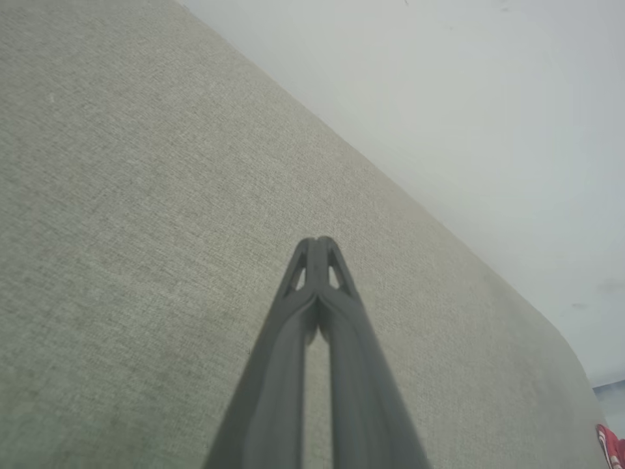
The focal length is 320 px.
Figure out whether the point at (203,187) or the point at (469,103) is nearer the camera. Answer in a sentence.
The point at (203,187) is closest.
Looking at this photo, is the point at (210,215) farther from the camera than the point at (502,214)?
Nope
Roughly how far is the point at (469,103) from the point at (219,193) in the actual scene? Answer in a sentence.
It comes to 49.8 centimeters.
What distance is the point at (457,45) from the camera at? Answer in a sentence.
That's 48.2 centimeters.
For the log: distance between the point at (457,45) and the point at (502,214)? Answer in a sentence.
It comes to 36.3 centimeters.
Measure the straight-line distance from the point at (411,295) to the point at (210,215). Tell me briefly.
About 20.1 centimeters, straight-line.
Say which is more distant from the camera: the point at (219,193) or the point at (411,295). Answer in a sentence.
The point at (411,295) is deeper.
